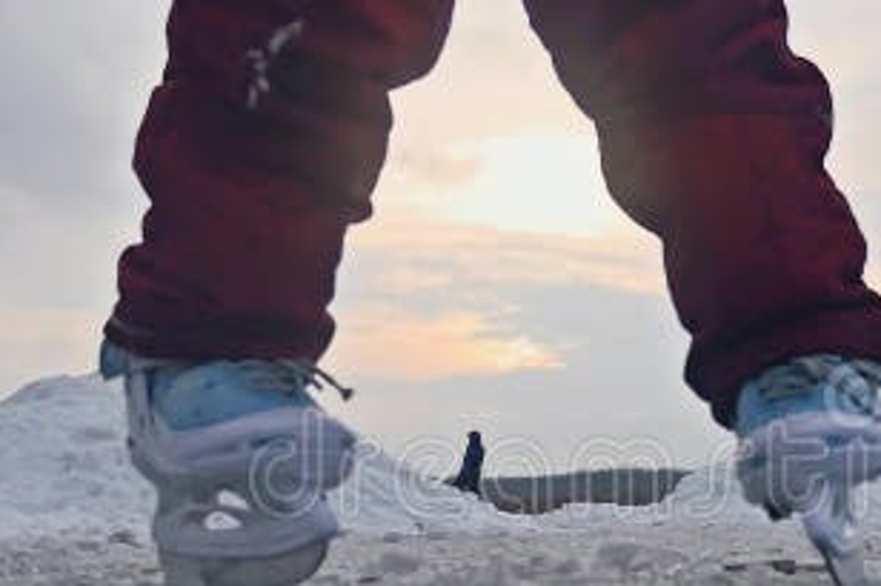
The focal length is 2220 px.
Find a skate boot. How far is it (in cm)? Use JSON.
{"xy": [235, 467], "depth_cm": 165.3}
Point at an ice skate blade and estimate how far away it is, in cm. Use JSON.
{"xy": [244, 570], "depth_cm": 168.8}
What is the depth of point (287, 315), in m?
1.674
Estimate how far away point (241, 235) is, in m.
1.653
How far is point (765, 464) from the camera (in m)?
1.681
